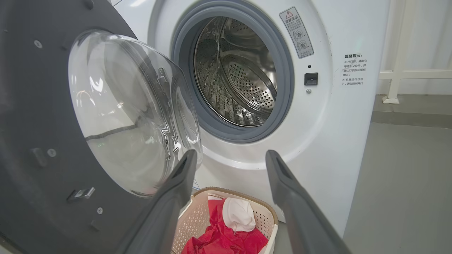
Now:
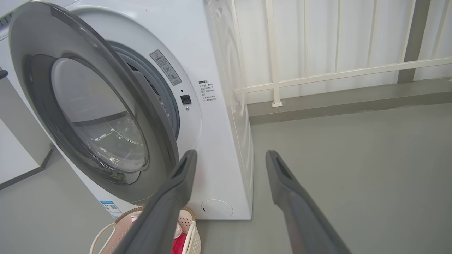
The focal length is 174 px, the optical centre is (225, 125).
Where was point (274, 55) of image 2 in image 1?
[405, 35]
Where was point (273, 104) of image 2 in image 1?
[385, 99]
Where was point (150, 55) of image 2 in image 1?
[280, 14]
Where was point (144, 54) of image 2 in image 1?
[272, 12]
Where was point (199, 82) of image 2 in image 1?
[345, 56]
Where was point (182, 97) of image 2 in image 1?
[306, 75]
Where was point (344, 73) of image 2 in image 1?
out of view
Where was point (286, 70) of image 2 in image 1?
[415, 56]
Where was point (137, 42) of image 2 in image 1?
out of view
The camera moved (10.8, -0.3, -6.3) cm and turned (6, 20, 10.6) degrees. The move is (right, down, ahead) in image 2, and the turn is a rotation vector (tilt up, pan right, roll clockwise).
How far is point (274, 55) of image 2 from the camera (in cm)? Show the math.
Match in image 1: (405, 35)
Lens distortion: too large to triangulate
Depth by eye ≈ 95.9 cm
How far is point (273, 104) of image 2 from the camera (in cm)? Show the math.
Match in image 1: (385, 99)
Lens distortion: too large to triangulate
Depth by eye ≈ 107.1 cm
